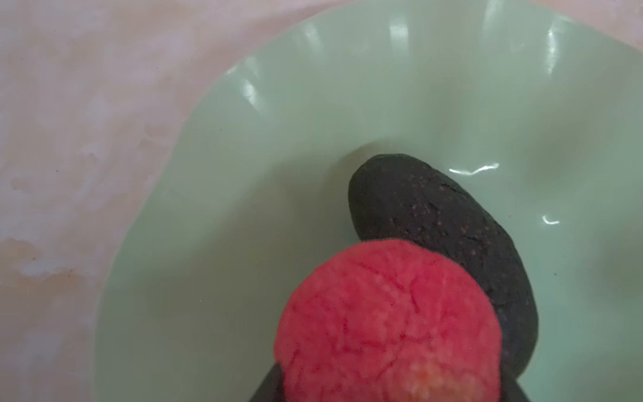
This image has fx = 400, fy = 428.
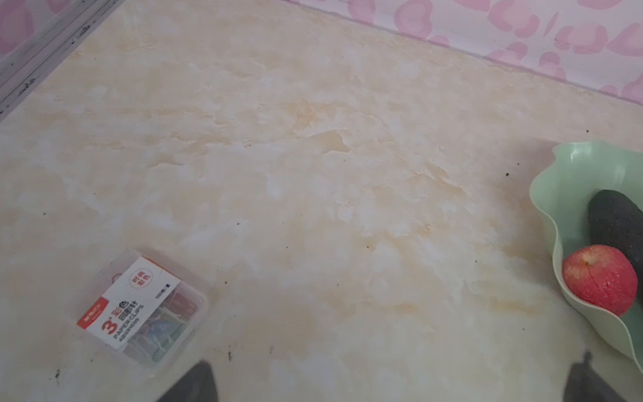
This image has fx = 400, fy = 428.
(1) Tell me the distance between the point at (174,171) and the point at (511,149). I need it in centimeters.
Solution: Approximately 35.1 centimetres
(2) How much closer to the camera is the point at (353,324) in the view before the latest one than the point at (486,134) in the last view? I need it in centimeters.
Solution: 36.2 centimetres
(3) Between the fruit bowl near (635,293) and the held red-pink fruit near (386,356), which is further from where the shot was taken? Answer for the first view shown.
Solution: The fruit bowl
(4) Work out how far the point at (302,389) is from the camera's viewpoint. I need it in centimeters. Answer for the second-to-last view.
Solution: Approximately 8.4 centimetres
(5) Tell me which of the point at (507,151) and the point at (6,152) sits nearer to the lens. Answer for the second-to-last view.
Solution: The point at (507,151)
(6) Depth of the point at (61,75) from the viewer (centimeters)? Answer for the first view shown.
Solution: Approximately 22.7 centimetres
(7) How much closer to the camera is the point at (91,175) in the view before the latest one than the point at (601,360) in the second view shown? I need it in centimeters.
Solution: 10.3 centimetres
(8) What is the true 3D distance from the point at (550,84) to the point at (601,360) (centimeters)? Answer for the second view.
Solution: Approximately 36.3 centimetres
